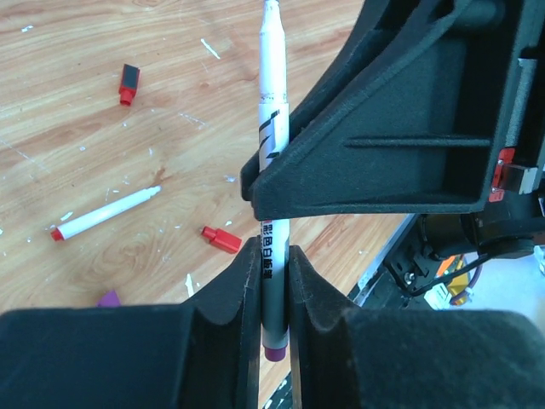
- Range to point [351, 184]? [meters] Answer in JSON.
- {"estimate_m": 0.111}
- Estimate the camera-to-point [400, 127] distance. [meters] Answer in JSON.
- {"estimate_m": 0.109}
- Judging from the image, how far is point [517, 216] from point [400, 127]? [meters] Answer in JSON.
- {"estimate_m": 0.296}
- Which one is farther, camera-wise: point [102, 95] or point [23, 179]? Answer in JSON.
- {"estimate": "point [102, 95]"}
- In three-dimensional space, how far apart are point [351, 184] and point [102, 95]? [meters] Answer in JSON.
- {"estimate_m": 0.247}
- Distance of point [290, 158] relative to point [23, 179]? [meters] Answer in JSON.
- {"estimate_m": 0.217}
